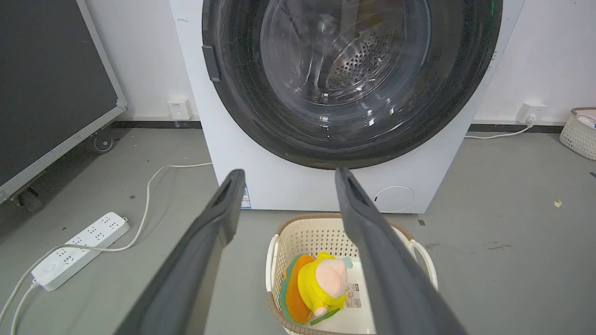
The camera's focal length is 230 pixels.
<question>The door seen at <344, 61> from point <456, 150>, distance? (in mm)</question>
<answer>338</answer>
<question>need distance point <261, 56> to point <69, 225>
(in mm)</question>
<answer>830</answer>
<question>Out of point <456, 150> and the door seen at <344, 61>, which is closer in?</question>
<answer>door seen at <344, 61></answer>
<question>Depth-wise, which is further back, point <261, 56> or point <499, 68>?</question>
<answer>point <499, 68></answer>
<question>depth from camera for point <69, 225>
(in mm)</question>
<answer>705</answer>
